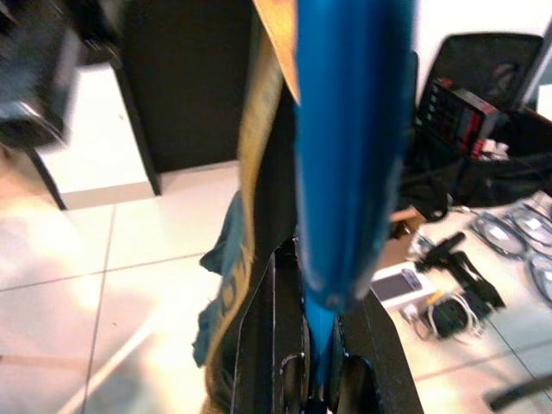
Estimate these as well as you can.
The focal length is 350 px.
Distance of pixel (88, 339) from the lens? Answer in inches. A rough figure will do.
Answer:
Estimated at 38 inches.
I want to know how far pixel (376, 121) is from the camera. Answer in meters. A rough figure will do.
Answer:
Its depth is about 0.05 meters.
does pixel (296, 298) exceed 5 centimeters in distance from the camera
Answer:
yes
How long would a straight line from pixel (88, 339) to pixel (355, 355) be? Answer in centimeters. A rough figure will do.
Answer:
Roughly 110 centimeters.
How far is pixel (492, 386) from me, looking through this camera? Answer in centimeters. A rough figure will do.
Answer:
The depth is 84 centimeters.
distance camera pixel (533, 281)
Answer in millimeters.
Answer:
That's 1056 millimeters.
